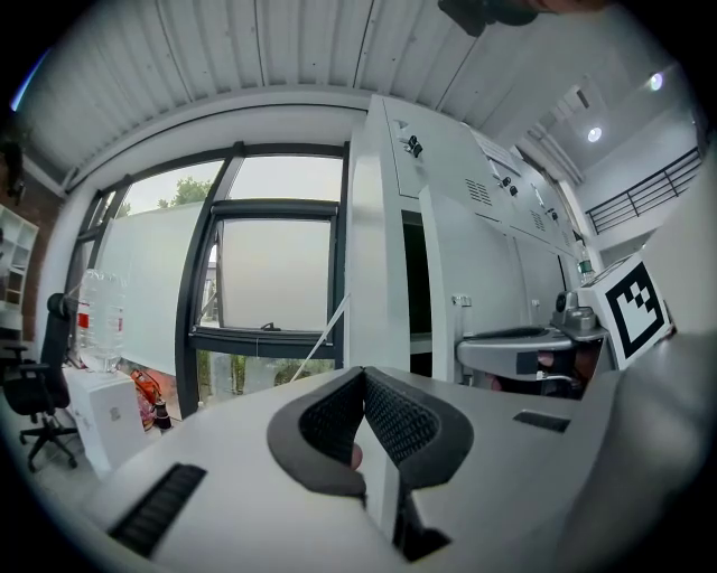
The point at x=340, y=307 sits 0.61 m from the camera.
Weighing the point at x=298, y=301 against the point at x=398, y=205 for camera distance, the nearer is the point at x=398, y=205.
The distance from the camera to the point at x=382, y=345 is 0.22 m.
With the point at x=376, y=416 set to zero depth, the point at x=251, y=287 sits at 0.89 m.
The camera is separated from the point at x=440, y=251 by 0.17 m.
The direct distance between the point at x=398, y=205 and the point at x=376, y=416 works out to 0.27 m.
